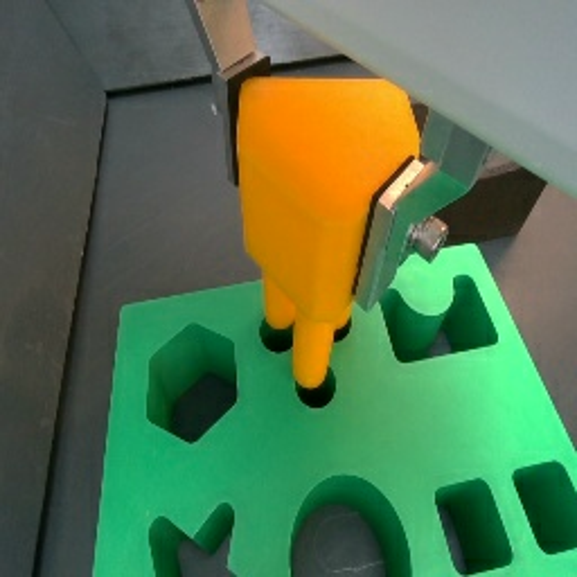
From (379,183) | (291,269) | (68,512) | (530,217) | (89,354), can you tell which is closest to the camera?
(379,183)

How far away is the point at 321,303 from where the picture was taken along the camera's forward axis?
134 millimetres

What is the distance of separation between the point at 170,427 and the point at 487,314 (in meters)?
0.20

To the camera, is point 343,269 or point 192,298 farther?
point 192,298

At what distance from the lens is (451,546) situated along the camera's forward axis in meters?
0.19

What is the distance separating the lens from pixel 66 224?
28.6 cm

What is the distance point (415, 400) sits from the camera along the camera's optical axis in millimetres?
183

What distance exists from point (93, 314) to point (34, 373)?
5.5 cm

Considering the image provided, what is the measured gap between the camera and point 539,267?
0.28 metres

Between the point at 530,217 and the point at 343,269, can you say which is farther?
the point at 530,217

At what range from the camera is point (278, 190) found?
0.394ft

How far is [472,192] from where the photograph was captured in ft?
0.83

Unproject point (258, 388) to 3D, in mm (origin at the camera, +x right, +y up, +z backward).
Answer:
(-13, -39, -188)

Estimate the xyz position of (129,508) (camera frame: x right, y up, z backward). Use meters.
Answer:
(-0.071, -0.076, -0.163)

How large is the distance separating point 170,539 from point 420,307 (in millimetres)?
169

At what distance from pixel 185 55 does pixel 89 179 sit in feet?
0.51

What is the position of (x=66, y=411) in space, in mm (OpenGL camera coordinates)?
(-145, -61, -236)

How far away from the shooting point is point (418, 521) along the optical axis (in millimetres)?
158

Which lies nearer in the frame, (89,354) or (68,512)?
(68,512)

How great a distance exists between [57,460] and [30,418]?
0.03m

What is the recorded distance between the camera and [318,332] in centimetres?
15.6

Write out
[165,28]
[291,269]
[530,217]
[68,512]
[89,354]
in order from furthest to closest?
[165,28] > [530,217] > [89,354] > [68,512] > [291,269]

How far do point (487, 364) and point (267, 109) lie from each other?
0.510ft
